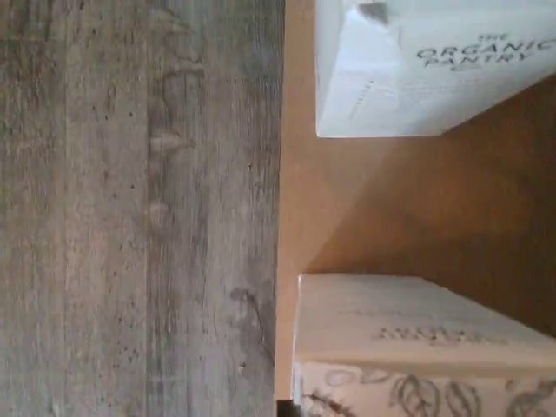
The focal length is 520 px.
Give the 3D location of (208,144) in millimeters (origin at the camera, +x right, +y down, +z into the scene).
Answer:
(-52, -50, 357)

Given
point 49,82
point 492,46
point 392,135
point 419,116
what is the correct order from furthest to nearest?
1. point 49,82
2. point 392,135
3. point 419,116
4. point 492,46

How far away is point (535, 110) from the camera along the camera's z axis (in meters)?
0.278

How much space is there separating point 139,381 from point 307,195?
7.23 inches

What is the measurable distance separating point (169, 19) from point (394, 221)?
0.674ft

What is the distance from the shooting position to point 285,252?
0.286 meters

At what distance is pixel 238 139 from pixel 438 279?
0.161 m

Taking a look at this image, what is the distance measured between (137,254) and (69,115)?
0.104m

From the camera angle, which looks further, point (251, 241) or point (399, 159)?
point (251, 241)

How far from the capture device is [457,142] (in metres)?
0.280

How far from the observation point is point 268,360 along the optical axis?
360 millimetres

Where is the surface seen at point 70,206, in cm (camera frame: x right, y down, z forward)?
(-14.6, -0.8, 35.8)

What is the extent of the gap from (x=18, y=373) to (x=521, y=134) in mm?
352

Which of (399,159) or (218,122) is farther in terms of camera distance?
(218,122)

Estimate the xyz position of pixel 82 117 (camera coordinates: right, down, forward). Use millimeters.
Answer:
(-137, -68, 356)

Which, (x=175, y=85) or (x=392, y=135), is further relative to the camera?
(x=175, y=85)

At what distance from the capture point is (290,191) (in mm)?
285

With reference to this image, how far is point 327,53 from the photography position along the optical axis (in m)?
0.166

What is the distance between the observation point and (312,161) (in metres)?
0.284

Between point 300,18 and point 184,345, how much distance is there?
22.3cm

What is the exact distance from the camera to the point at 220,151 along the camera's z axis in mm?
357

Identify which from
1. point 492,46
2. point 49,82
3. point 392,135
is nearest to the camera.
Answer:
point 492,46

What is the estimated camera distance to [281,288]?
0.941 ft
